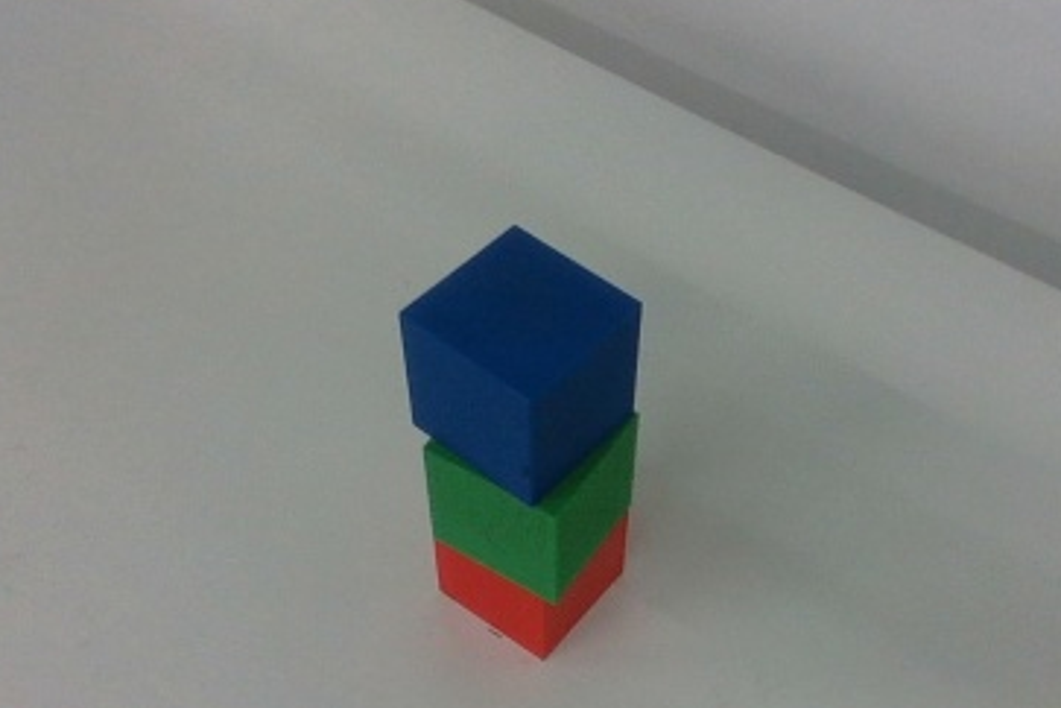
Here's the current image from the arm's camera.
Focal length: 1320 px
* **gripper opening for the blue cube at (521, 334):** 7 centimeters
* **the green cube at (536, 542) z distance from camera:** 43 centimeters
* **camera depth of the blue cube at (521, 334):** 38 centimeters
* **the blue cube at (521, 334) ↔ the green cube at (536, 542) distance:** 8 centimeters
